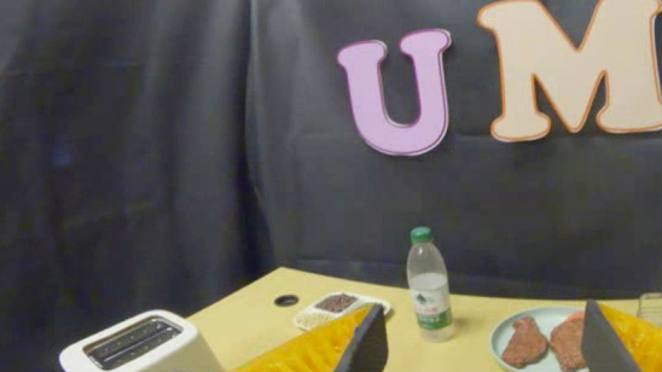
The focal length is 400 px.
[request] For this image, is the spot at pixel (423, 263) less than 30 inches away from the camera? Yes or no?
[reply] Yes
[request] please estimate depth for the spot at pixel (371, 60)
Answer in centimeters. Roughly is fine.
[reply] Around 92 centimeters.
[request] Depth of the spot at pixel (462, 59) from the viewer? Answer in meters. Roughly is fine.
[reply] Looks like 0.77 meters.
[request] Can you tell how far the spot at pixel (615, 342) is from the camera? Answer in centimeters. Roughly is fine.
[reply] I'd say 9 centimeters.
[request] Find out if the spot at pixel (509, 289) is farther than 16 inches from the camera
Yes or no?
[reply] Yes
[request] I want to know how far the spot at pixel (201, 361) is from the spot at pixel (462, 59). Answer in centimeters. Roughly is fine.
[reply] Somewhere around 79 centimeters.
